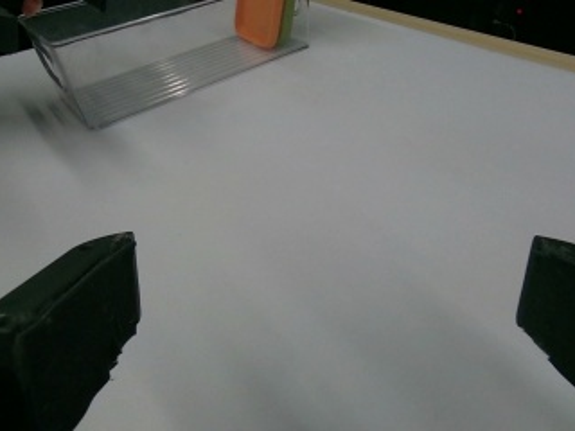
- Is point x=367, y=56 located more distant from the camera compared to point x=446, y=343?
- Yes.
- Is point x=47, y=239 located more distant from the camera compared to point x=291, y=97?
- No.
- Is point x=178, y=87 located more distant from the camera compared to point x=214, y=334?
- Yes.
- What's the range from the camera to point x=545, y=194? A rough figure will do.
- 240 mm.
